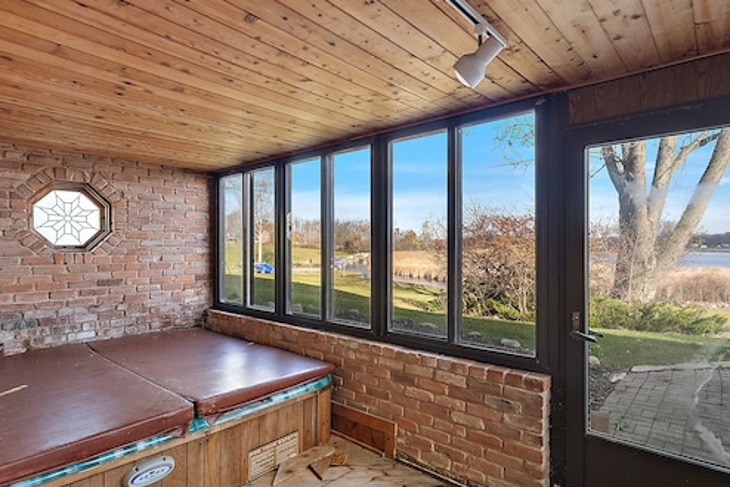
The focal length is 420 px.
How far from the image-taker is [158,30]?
5.62 feet

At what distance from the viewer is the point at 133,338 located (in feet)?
13.3

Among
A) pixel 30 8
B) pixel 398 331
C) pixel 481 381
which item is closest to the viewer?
pixel 30 8

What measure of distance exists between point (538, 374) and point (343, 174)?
7.22ft

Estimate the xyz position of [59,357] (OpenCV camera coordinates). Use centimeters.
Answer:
(-246, 93, 338)

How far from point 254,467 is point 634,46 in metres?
3.17

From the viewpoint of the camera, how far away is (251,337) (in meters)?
4.09

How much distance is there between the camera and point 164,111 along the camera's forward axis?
2694mm

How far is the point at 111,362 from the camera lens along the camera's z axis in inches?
128

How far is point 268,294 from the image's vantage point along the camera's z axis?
13.8 ft

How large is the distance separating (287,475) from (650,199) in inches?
108

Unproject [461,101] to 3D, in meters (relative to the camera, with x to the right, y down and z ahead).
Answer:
(0.59, -0.87, 2.55)

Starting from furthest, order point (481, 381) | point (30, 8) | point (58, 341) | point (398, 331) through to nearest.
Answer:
point (58, 341), point (398, 331), point (481, 381), point (30, 8)

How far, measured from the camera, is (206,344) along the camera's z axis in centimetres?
384

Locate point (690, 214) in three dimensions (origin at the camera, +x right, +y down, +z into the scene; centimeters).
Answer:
(160, -14, 202)

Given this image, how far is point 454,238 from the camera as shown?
2850 mm

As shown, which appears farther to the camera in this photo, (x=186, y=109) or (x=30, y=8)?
(x=186, y=109)

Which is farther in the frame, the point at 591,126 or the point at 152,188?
the point at 152,188

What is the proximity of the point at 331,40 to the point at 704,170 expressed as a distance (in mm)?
1865

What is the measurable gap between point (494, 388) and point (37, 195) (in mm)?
4035

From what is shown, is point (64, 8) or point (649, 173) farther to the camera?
point (649, 173)

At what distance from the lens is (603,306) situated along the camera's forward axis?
2.23m

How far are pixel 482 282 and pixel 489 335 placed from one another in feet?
1.16
